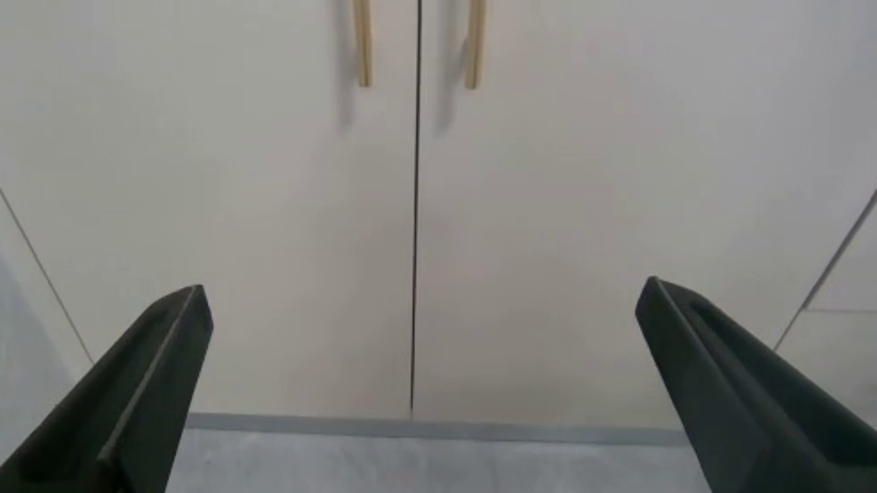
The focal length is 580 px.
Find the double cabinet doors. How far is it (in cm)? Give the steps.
Pixel: (582, 196)
Endpoints: (15, 213), (860, 213)
Size in pixels = 860 - 15 = 845 px
Real size ~ 75.6 cm
Distance from the camera = focal length * real size / size in pixels = 580 * 75.6 / 845 = 51.9 cm
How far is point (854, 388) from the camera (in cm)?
65.6
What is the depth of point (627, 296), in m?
0.57
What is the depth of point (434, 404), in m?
0.70
